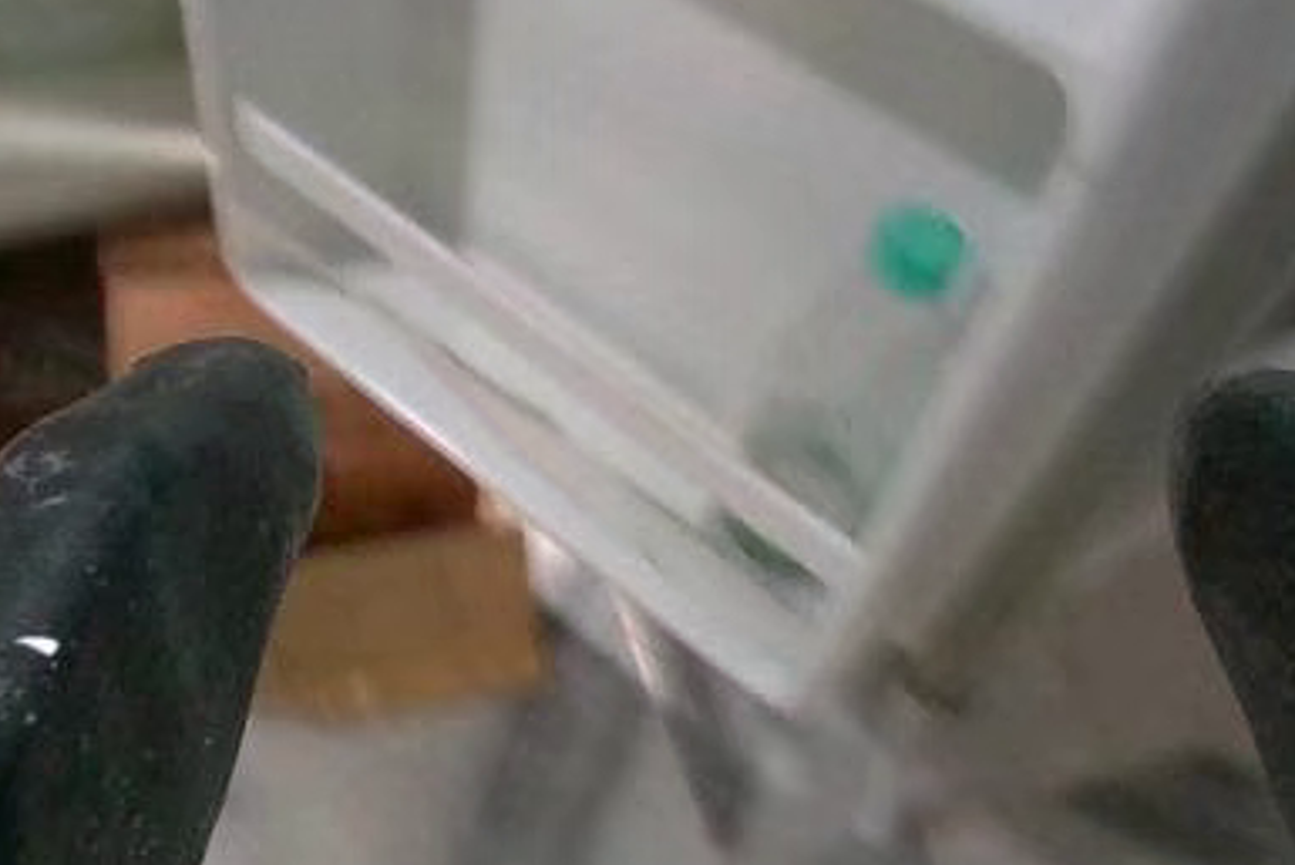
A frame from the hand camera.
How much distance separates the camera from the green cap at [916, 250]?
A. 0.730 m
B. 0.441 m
B.
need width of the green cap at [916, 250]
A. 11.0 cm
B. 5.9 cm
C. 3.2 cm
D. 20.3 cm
C.
